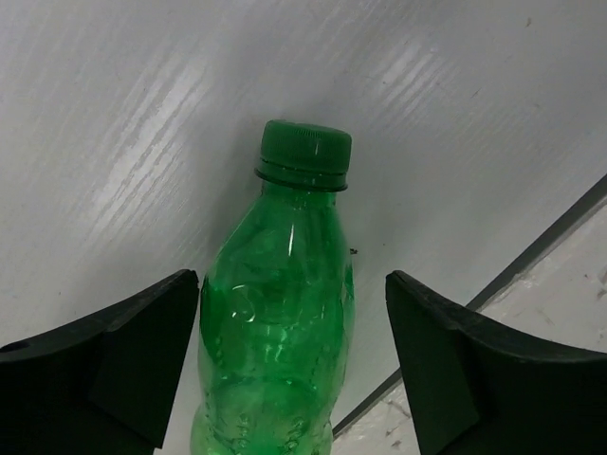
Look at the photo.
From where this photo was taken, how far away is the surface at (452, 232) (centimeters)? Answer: The depth is 17.2 cm.
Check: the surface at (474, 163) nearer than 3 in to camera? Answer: nope
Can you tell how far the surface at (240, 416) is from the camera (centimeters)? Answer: Maybe 12.7 cm.
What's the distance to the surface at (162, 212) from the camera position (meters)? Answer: Depth: 0.157 m.
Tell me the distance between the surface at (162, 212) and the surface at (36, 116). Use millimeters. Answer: Approximately 57 mm.
